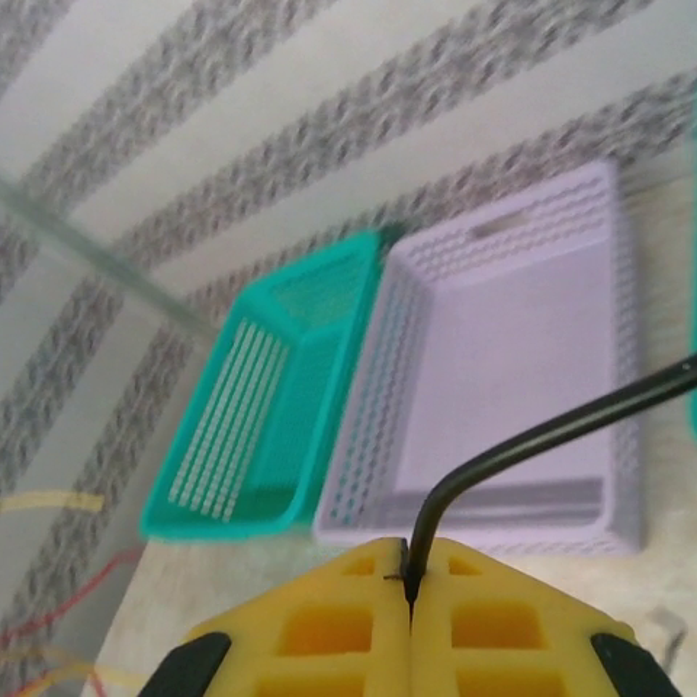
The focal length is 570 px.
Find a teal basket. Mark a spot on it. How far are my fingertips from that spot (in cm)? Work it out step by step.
Where the fingertips would meet: at (413, 570), depth ≈ 9.3 cm
Teal basket: at (243, 472), depth ≈ 70.0 cm
Forward = object depth - fingertip depth = 70.0 - 9.3 = 60.7 cm
Right of the fingertips ≈ -20.5 cm
Down from the fingertips ≈ 11.0 cm
Distance = sqrt(forward^2 + right^2 + down^2) = sqrt(60.7^2 + (-20.5)^2 + 11.0^2) = 65.0 cm
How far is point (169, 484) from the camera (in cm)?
63.8
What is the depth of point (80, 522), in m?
0.786
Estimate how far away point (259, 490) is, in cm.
68.6
